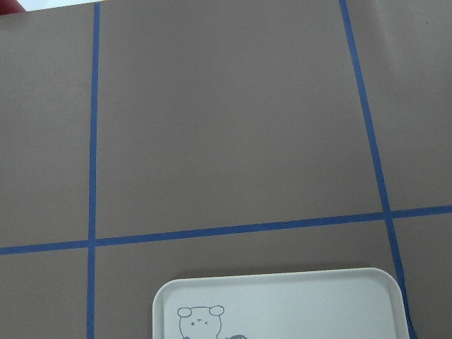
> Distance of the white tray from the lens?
40.7 cm
